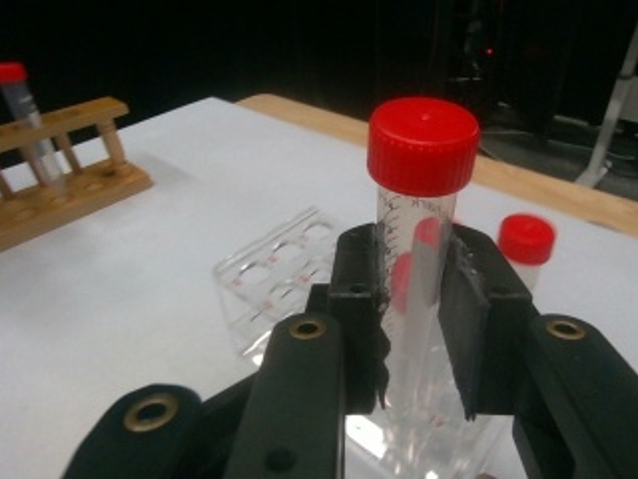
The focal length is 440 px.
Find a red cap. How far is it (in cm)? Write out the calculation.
Location: (421, 146)
Opposite edges: (367, 146), (477, 146)
Size in the image = 477 − 367 = 110 px
True size ≈ 1.7 cm
Distance from the camera = focal length × true size / size in the image = 440 × 1.7 / 110 = 6.8 cm
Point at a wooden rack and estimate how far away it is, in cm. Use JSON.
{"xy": [40, 190], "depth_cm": 40.8}
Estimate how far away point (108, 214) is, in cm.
40.1
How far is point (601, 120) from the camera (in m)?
1.99
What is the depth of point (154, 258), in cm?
35.1
